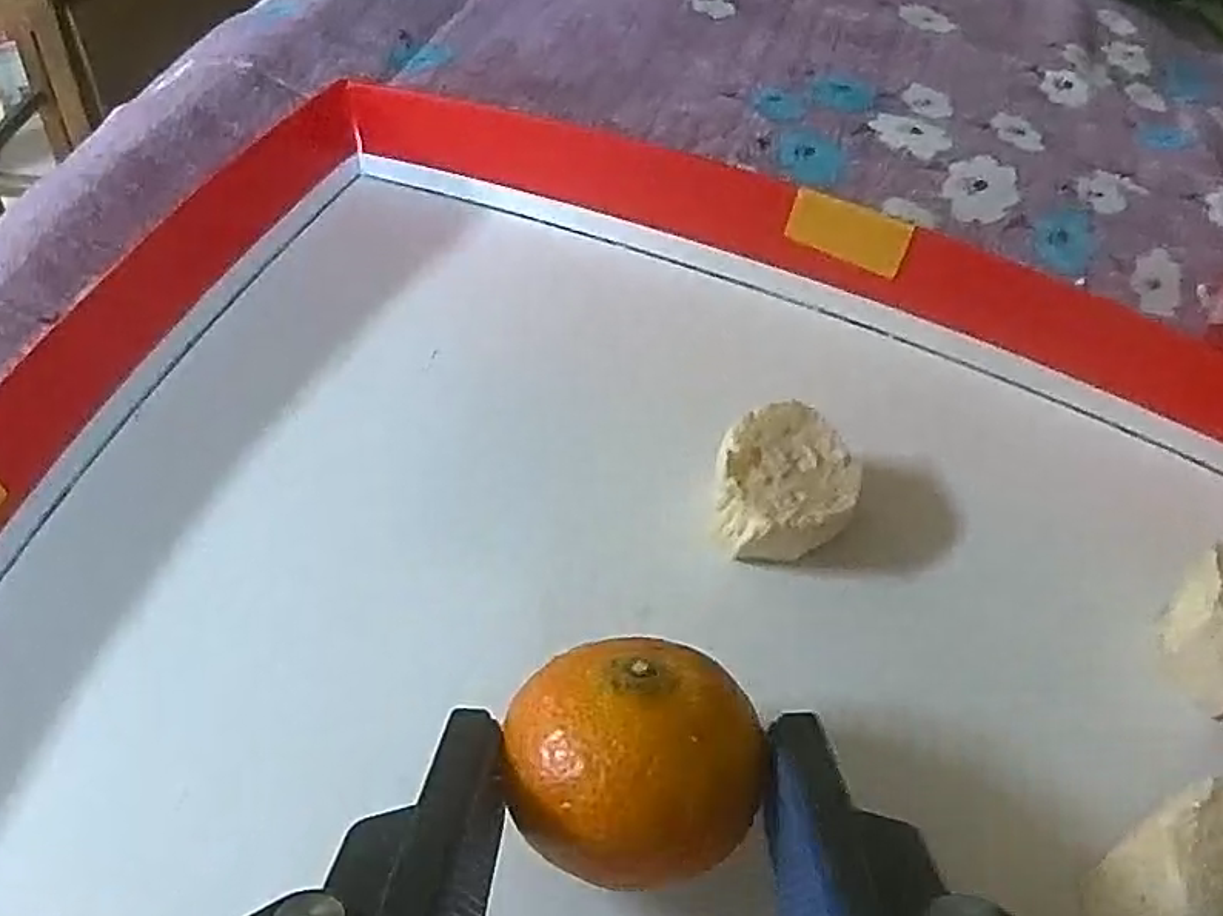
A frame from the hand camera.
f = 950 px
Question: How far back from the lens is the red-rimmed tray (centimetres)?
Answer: Roughly 19.4 cm

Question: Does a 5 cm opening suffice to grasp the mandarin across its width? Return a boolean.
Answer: True

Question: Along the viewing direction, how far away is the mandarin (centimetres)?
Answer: Roughly 10.4 cm

